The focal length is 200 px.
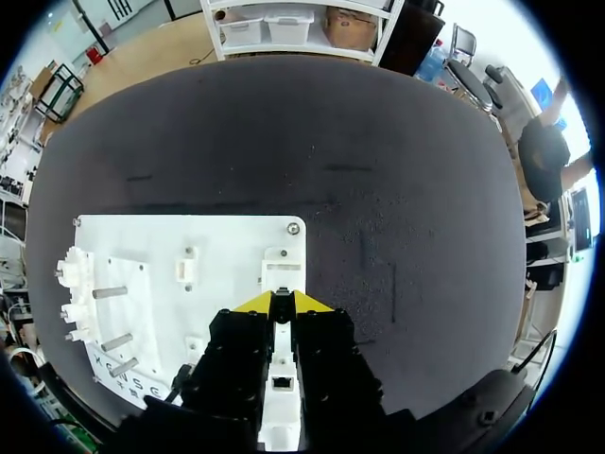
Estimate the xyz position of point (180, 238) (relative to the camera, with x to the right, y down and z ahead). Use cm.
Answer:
(-9.4, 1.5, 15.1)

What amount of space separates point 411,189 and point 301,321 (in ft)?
0.55

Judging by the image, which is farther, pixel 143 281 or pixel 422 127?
pixel 422 127

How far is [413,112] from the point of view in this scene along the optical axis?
0.19m

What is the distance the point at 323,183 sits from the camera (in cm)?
17.0

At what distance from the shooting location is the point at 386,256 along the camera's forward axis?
0.527 ft

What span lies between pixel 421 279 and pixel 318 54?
1470 mm

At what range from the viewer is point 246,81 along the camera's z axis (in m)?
0.19

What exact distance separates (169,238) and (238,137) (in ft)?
0.37

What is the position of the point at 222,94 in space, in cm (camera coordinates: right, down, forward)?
(-7.9, -14.6, 18.6)

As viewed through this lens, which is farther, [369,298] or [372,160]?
[372,160]

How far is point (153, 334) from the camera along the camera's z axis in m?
0.13

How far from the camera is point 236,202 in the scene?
0.541 ft

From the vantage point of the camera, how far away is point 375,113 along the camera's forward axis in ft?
0.61

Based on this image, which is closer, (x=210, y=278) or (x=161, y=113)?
(x=210, y=278)

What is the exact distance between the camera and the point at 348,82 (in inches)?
7.66

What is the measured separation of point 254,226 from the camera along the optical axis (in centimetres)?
15.4

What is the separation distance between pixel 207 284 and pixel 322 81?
0.24 m

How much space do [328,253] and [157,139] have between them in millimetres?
217

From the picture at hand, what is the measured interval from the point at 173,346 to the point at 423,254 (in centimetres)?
25.1

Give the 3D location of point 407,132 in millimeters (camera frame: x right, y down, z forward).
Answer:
(133, -101, 185)
